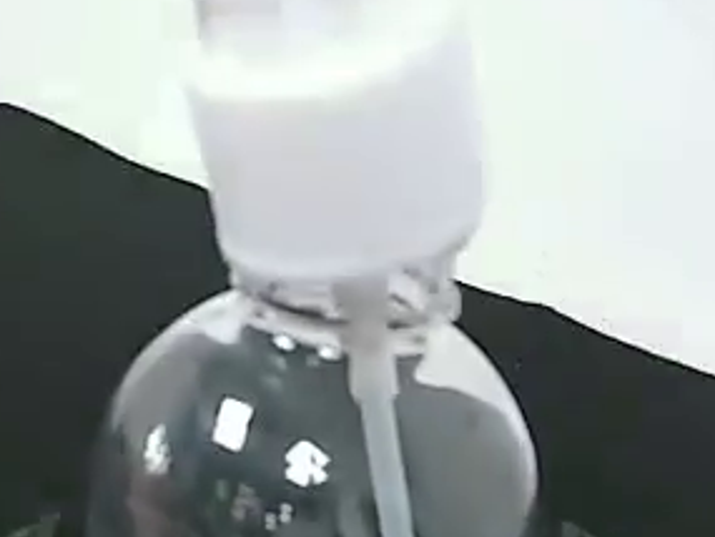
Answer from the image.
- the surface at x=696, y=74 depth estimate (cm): 39
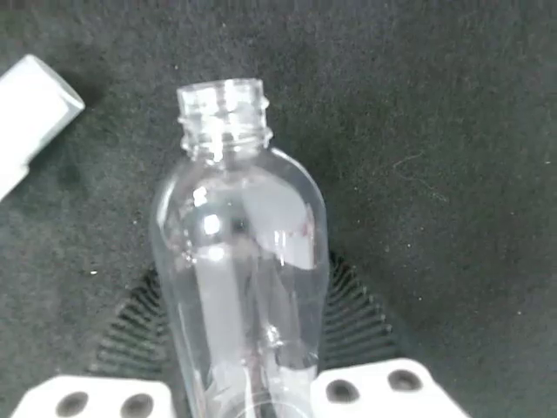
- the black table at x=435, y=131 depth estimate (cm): 13
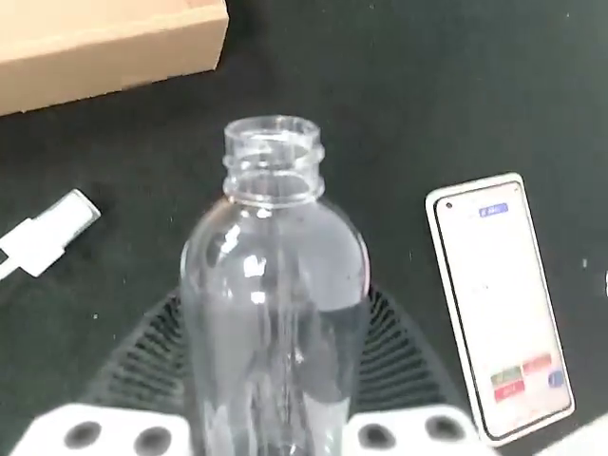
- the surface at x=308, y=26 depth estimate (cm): 27
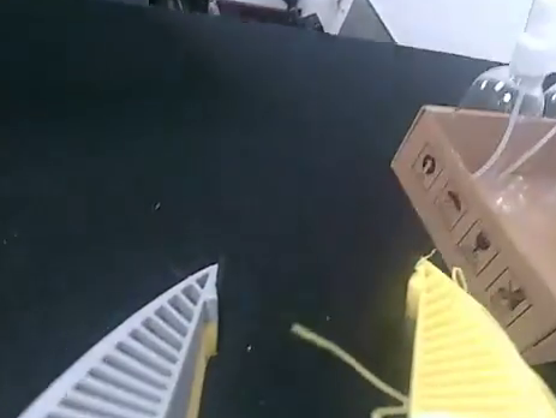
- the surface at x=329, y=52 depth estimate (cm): 48
